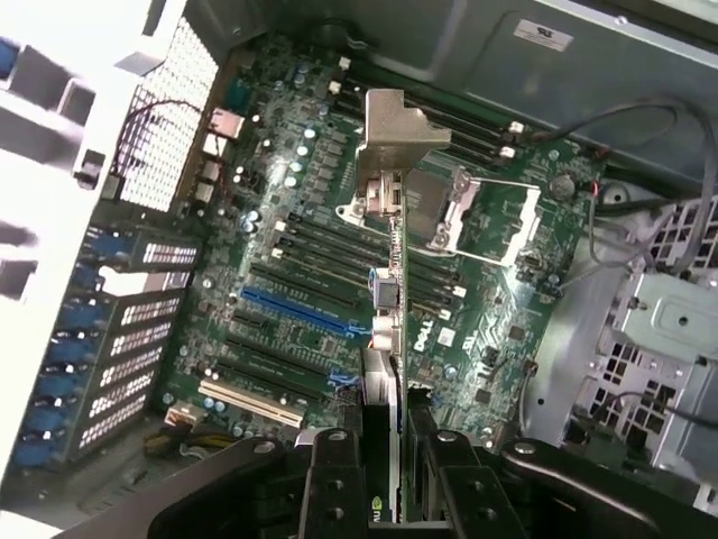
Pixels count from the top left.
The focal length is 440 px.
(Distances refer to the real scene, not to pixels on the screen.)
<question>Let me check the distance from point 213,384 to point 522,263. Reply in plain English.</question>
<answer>Looks like 10.4 inches.</answer>
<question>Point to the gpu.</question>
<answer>386,338</answer>
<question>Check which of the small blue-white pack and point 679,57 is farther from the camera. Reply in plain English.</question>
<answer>I don't see a small blue-white pack.</answer>
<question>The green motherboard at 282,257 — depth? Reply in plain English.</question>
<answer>I'd estimate 13.1 inches.</answer>
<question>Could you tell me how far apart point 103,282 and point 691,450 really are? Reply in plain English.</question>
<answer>That's roughly 14.9 inches.</answer>
